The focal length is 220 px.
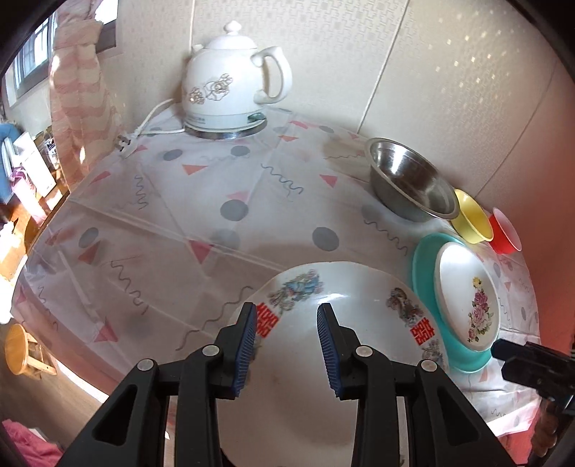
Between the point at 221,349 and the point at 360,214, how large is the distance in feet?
0.788

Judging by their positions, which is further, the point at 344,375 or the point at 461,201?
the point at 461,201

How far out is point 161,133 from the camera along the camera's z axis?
0.297 meters

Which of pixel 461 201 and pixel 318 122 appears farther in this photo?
pixel 318 122

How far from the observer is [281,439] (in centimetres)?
11.9

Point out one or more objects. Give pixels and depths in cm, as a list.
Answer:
- patterned bowl (341,287): 17.8 cm

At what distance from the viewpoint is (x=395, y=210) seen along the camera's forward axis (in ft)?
0.908

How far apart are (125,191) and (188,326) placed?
198mm

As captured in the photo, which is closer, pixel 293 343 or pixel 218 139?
pixel 293 343

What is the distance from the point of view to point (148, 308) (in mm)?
159

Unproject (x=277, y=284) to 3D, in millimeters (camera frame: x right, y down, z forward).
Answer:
(-6, 25, 162)

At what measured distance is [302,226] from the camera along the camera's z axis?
0.239m

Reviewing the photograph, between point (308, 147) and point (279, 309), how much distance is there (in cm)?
27.5

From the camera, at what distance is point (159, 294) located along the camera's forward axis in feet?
0.552

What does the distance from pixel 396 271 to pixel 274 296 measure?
0.153 meters

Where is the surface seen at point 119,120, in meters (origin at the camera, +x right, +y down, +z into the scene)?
(-0.420, -0.329, 0.360)

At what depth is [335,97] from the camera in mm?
357

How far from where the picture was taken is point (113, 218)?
0.650 feet
